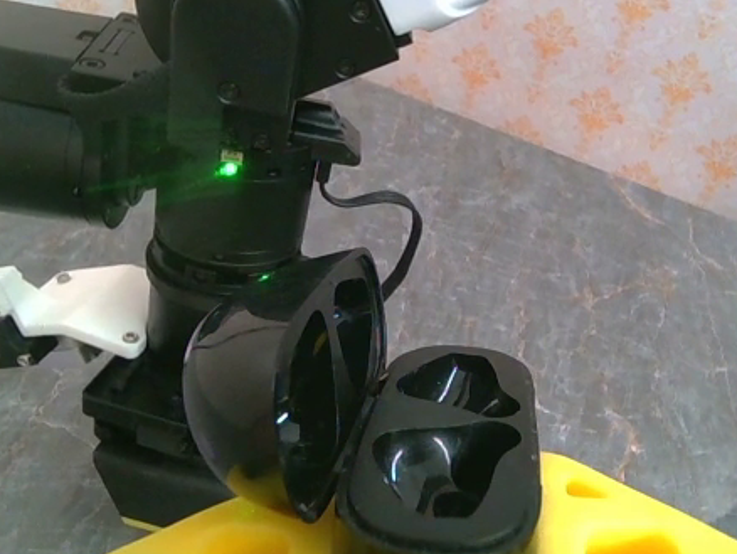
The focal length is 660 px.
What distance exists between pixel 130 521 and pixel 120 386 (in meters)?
0.07

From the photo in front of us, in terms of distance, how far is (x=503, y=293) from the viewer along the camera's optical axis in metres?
0.50

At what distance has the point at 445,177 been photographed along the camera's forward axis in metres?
0.61

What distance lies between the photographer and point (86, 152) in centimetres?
21.7

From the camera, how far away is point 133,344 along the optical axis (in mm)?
277

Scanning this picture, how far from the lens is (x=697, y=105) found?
0.63m

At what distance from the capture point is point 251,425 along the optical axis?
66mm

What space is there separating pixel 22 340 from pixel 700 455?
1.257ft

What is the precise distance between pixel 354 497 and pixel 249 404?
13mm

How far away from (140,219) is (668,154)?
52.2cm

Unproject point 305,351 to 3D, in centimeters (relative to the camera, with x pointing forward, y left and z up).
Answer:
(7.6, 0.7, -0.8)

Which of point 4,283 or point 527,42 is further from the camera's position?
point 527,42

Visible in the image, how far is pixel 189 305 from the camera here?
25.3cm

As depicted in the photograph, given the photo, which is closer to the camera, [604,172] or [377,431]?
[377,431]

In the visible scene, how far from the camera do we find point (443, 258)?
52.2cm

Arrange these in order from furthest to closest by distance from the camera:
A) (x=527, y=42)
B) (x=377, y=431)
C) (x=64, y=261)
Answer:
1. (x=527, y=42)
2. (x=64, y=261)
3. (x=377, y=431)

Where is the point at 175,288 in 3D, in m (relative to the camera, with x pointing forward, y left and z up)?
(0.251, 0.070, -0.004)

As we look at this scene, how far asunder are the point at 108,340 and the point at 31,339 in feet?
0.12

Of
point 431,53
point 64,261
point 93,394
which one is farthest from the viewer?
point 431,53

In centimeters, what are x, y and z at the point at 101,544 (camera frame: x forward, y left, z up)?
(32.8, 12.5, -12.6)

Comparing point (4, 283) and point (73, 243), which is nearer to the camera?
point (4, 283)

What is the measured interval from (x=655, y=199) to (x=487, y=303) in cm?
26.5

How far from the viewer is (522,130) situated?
2.438 feet
